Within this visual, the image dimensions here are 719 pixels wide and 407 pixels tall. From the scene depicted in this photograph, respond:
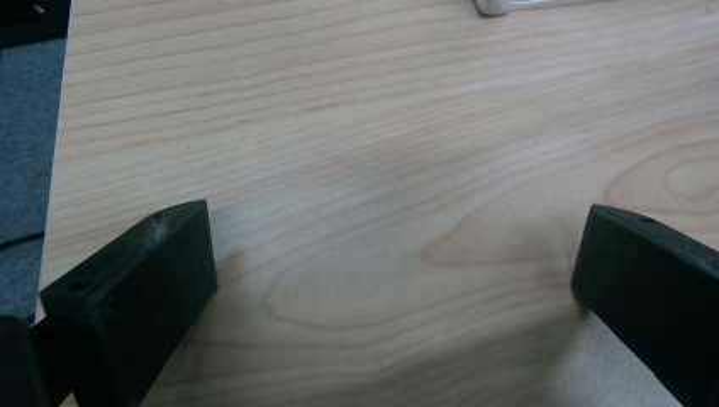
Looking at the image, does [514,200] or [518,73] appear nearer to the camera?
[514,200]

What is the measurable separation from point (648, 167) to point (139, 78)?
0.176m

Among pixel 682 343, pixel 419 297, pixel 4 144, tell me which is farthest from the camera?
pixel 4 144

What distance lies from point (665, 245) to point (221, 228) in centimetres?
10.6

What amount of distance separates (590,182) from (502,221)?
0.033 m

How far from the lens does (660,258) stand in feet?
0.215

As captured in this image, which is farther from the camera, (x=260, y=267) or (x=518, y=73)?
(x=518, y=73)

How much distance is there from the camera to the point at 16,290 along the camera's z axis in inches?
30.38

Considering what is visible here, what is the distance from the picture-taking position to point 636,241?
0.231 feet

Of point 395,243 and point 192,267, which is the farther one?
point 395,243

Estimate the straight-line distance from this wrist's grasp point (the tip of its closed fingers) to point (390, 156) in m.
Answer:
0.023

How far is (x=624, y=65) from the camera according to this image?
0.135 metres

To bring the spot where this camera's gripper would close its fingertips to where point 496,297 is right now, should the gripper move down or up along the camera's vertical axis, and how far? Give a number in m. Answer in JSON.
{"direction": "down", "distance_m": 0.018}

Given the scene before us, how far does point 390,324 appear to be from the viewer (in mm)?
98

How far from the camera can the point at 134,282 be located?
0.062 m

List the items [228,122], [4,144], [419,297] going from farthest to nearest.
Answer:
[4,144]
[228,122]
[419,297]

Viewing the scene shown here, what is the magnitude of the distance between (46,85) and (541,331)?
126.3cm

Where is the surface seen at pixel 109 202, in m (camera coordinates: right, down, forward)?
(-0.077, 0.000, 0.112)

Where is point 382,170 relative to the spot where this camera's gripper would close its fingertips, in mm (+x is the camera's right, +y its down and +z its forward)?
(-2, -18, 4)

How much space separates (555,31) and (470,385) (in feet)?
0.435

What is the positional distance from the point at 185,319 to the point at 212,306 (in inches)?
0.93

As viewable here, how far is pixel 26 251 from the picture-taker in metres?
0.806

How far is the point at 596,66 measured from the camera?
135 mm

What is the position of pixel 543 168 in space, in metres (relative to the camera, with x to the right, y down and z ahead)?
(0.059, -0.011, 0.117)

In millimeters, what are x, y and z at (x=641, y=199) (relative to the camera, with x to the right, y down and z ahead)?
(87, -1, 112)

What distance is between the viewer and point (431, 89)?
0.131 meters

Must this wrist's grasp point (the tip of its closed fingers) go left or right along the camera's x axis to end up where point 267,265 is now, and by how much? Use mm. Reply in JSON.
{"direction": "left", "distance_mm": 36}
